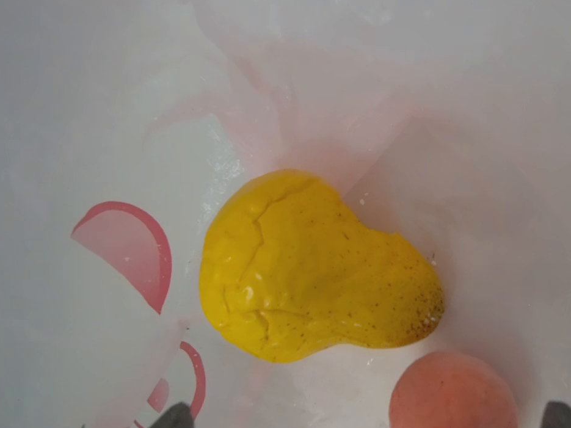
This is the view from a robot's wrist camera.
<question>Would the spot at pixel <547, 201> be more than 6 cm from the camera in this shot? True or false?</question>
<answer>true</answer>
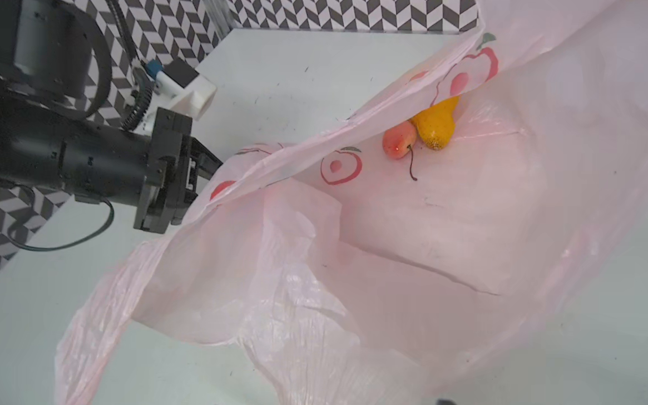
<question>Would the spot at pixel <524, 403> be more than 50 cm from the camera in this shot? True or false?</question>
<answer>false</answer>
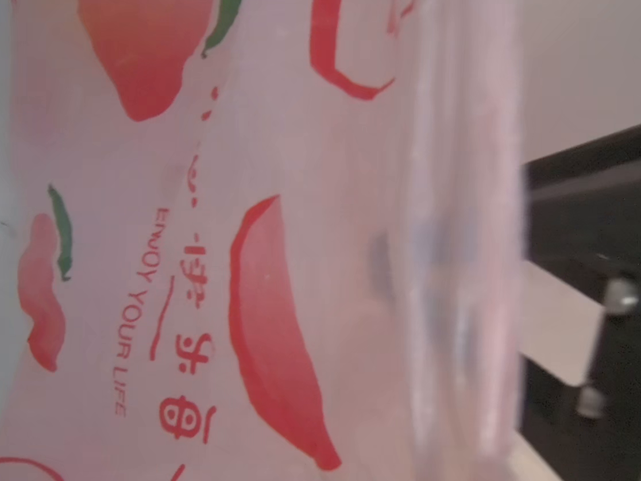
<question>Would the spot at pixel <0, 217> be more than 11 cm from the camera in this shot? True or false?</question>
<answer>true</answer>
